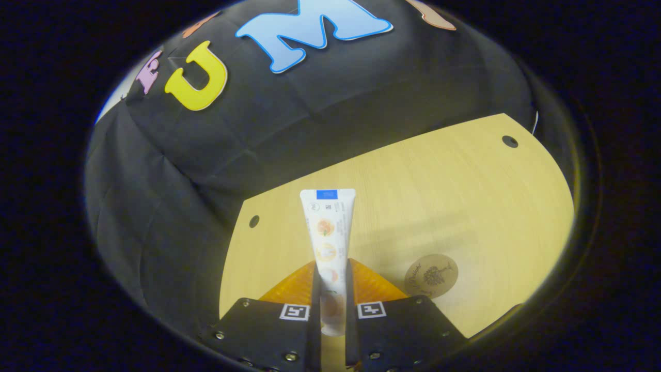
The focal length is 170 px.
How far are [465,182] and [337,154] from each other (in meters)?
0.409

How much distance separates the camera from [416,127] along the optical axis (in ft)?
1.358

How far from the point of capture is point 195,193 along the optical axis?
64.9 centimetres

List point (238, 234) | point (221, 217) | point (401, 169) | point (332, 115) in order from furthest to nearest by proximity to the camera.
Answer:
point (221, 217), point (238, 234), point (332, 115), point (401, 169)

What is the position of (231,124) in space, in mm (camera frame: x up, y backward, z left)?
(313, -481, 335)

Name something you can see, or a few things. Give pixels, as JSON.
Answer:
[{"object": "toothpaste", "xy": [328, 232]}, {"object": "coaster", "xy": [431, 275]}]

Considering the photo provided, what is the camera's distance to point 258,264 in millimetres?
389

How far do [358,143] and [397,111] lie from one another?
0.174 m

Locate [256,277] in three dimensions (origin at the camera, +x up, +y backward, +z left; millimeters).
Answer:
(-215, -364, 174)

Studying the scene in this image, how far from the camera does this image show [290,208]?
18.65 inches

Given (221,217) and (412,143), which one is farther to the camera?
(221,217)

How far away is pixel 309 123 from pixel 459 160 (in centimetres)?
43.4

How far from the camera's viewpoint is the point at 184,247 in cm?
46.4

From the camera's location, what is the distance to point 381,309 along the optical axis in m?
0.068

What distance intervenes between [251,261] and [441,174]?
0.530 m

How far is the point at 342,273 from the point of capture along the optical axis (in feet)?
0.397

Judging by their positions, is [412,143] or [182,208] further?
[182,208]

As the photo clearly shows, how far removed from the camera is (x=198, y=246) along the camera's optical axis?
52.8 cm
